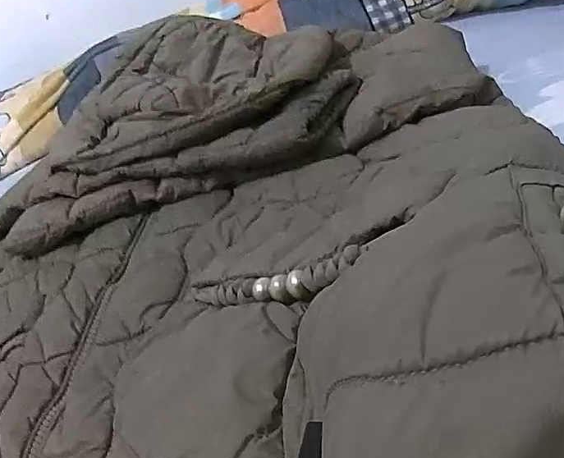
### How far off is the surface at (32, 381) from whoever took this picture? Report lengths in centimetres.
25.8

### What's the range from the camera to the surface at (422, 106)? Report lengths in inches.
13.6

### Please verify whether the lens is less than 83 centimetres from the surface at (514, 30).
Yes.

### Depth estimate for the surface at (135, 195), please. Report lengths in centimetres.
37.1

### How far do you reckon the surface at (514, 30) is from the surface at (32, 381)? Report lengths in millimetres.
661

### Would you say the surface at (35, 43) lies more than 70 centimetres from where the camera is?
Yes.

